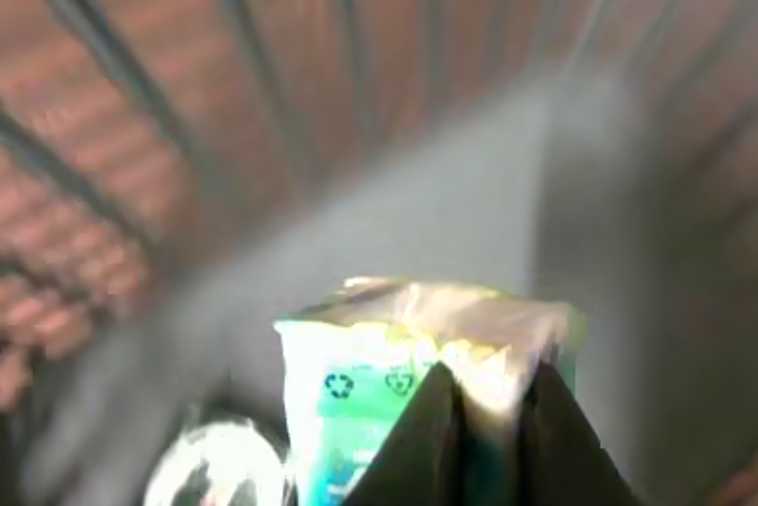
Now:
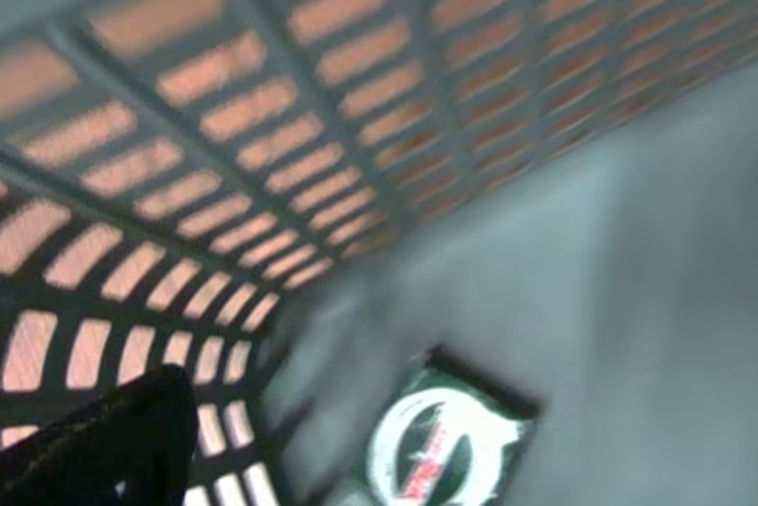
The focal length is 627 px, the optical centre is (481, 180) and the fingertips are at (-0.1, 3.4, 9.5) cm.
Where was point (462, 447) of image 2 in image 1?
[241, 497]
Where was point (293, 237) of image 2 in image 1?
[53, 302]
